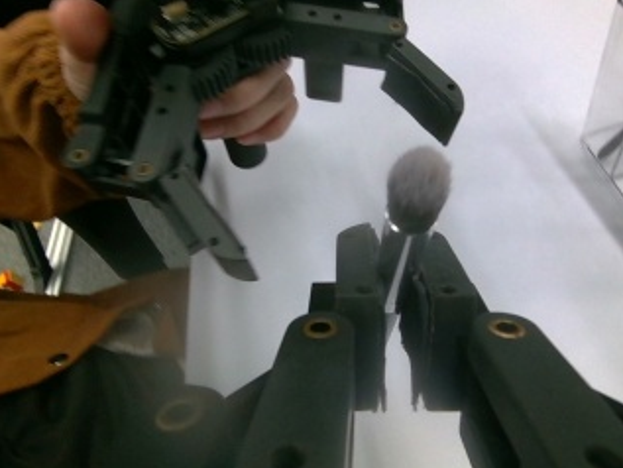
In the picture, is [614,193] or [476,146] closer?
[614,193]

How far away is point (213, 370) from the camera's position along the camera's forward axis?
27.4 cm

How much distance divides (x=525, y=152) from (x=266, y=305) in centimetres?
20.9

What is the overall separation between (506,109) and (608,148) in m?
0.088

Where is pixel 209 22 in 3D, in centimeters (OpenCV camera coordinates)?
(-3.8, -7.9, 16.2)

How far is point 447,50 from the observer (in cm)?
37.4

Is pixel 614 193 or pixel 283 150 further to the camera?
pixel 283 150

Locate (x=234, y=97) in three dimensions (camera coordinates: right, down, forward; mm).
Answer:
(-34, -61, 194)

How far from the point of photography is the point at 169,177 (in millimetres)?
140

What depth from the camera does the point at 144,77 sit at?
0.166 metres

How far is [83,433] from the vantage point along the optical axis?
1.059 feet

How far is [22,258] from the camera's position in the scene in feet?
4.808

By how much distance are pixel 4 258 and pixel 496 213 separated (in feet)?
5.460

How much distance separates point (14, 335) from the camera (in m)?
0.388

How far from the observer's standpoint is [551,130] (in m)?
0.291

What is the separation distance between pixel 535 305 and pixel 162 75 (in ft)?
0.713

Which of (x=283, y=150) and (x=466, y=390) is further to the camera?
(x=283, y=150)
